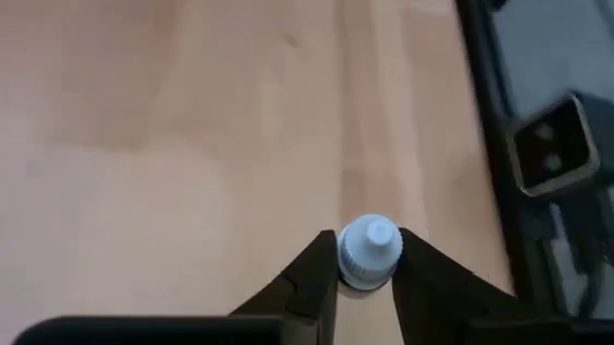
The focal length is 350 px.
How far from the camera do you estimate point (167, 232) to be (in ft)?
0.509

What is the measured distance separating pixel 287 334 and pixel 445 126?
0.204m

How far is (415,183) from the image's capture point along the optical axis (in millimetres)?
192

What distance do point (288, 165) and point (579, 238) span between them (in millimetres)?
148

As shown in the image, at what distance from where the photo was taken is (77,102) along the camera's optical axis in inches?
6.78

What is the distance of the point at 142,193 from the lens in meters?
0.160

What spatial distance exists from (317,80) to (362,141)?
0.045 m

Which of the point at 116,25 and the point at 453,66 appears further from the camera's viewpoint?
the point at 453,66

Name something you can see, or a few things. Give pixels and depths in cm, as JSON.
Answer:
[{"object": "white-capped bottle", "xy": [368, 251], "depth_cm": 8.5}]

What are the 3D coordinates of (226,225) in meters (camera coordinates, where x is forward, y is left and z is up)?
(0.162, 0.036, -0.024)

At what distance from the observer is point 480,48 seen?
24.3cm

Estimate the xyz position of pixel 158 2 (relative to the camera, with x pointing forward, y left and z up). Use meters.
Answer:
(0.207, 0.084, 0.096)

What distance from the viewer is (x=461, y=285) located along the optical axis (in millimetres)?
67

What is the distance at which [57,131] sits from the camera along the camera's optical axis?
164 millimetres

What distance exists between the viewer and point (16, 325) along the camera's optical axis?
0.131 m

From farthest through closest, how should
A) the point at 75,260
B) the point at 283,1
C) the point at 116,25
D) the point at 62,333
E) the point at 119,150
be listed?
the point at 283,1 > the point at 116,25 > the point at 119,150 > the point at 75,260 > the point at 62,333

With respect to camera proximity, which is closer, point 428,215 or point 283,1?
point 428,215

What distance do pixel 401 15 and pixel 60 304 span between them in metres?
0.252
